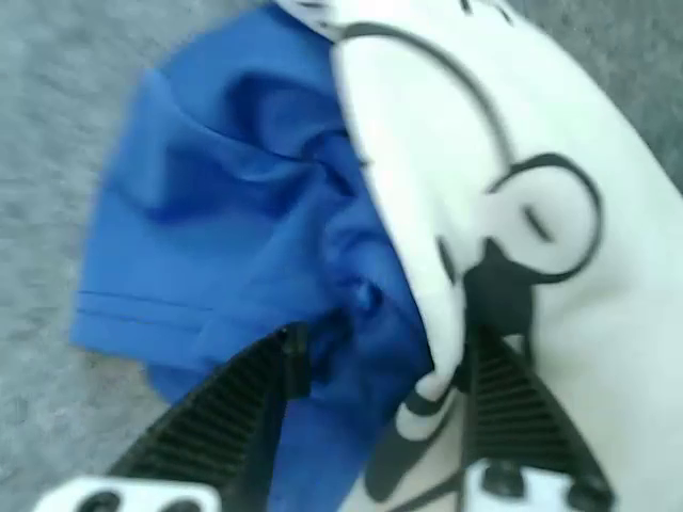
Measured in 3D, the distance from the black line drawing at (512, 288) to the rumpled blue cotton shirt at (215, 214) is 0.089m.
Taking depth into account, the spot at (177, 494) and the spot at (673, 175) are 0.174m apart.
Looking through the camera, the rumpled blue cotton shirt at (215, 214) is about 0.149m away.
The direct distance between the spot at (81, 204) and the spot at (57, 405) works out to 0.070m.
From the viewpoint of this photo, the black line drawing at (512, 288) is 0.124m away.
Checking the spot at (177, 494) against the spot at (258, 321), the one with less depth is the spot at (177, 494).
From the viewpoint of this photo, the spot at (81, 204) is 0.166m away.
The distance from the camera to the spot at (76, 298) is 0.151m.
